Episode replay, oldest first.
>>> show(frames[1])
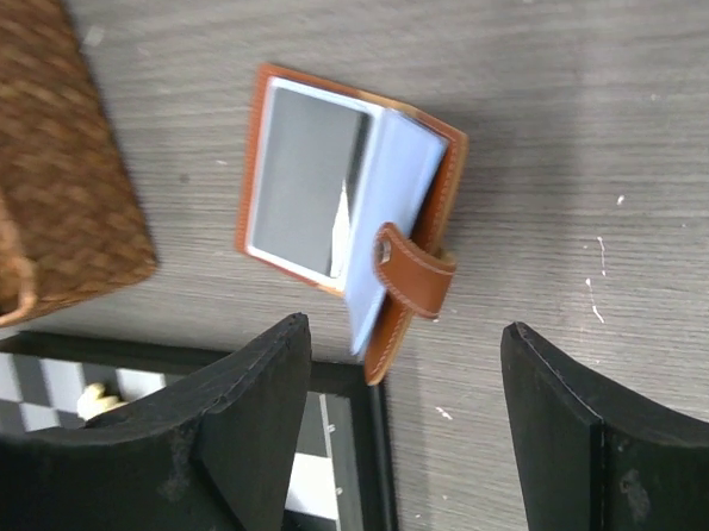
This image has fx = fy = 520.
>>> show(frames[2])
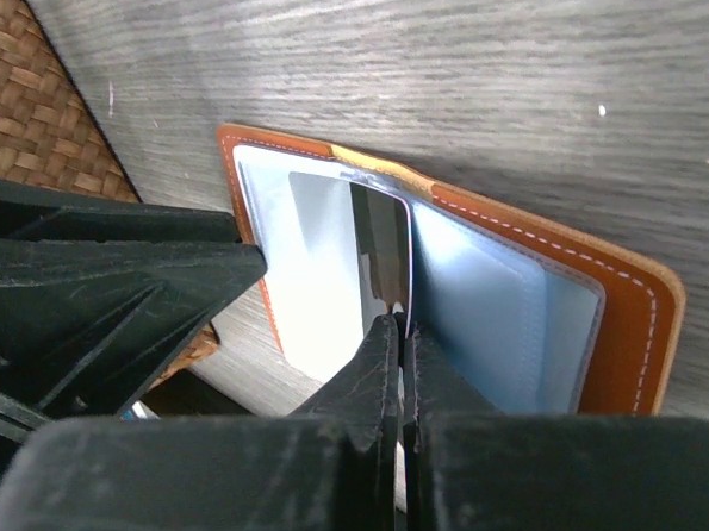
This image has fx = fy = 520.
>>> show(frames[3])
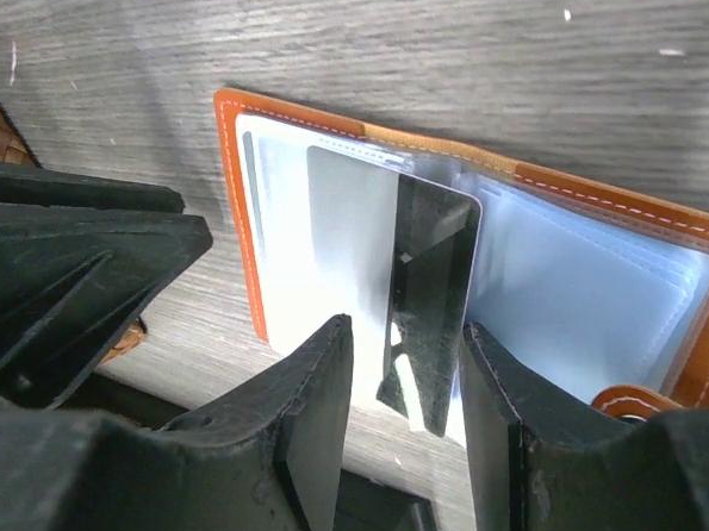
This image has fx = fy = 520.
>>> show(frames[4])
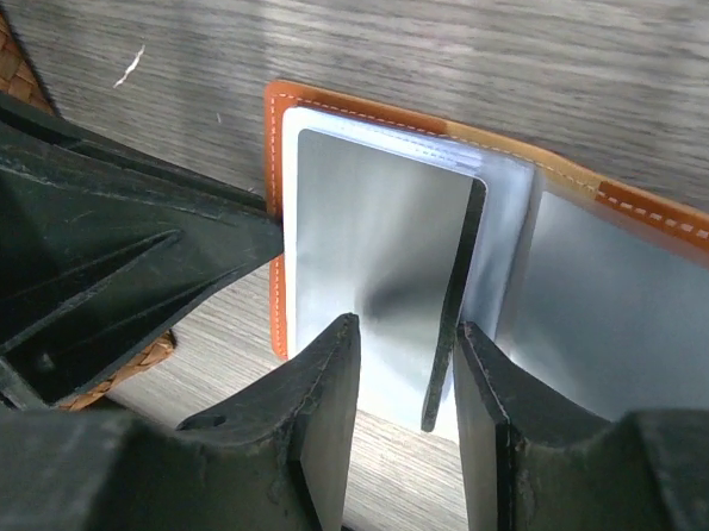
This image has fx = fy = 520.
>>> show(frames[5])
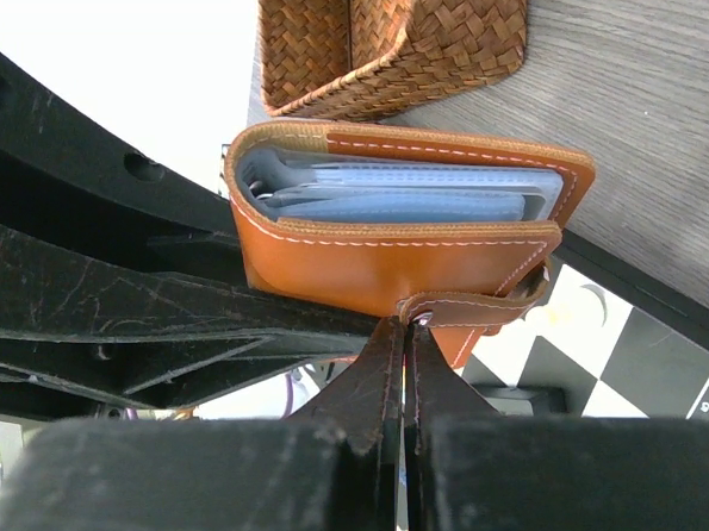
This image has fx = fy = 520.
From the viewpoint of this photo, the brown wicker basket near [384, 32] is 37.8 centimetres away.
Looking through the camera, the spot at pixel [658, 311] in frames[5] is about 18.3 centimetres away.
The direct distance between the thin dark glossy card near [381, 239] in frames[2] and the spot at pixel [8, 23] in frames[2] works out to 23.9 centimetres.
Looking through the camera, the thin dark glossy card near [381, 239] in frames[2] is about 14.3 centimetres away.
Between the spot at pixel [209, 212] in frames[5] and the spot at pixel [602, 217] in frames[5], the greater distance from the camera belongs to the spot at pixel [602, 217] in frames[5].
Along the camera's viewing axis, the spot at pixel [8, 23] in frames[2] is 26.8 centimetres out.
